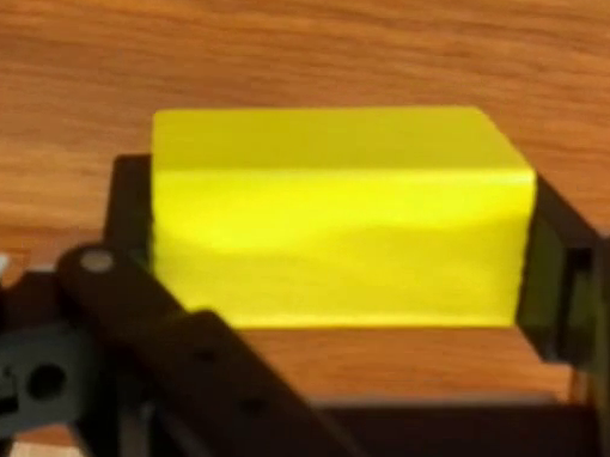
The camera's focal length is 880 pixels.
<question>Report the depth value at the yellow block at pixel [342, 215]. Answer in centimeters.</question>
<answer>about 14.1 cm</answer>
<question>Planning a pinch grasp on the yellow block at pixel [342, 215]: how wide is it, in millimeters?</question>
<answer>about 37 mm</answer>
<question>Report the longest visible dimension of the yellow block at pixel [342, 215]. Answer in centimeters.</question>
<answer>about 6.1 cm</answer>
